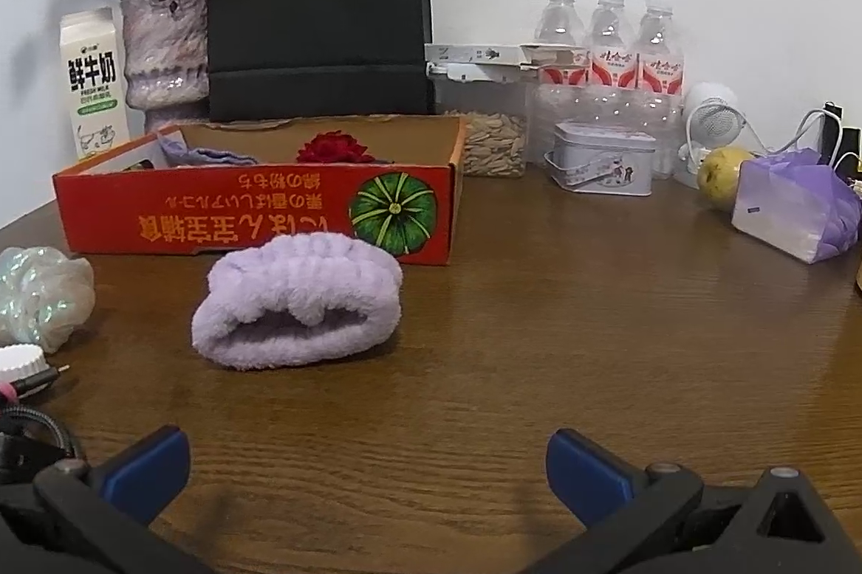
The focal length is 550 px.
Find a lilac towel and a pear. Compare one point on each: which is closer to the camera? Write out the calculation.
Lilac towel: at (299, 310), depth ≈ 24.1 cm
Pear: at (720, 173), depth ≈ 45.9 cm
Depths: 24.1 < 45.9
Closer to the camera: lilac towel
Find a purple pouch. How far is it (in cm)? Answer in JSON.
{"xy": [798, 206], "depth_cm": 36.7}
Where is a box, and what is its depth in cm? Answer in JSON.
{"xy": [258, 214], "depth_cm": 37.6}
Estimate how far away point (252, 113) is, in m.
0.59
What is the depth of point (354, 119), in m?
0.55
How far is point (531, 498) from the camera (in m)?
0.19
